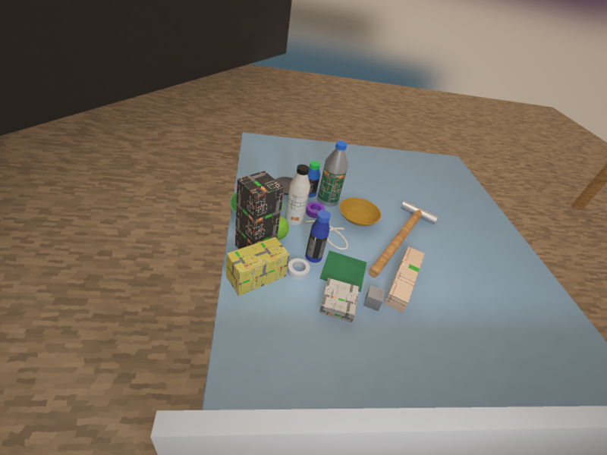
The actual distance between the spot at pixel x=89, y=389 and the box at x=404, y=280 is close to 53.6 in.
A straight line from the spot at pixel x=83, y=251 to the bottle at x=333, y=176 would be 64.5 in long.
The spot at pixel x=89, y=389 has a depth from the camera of 54.2 in.
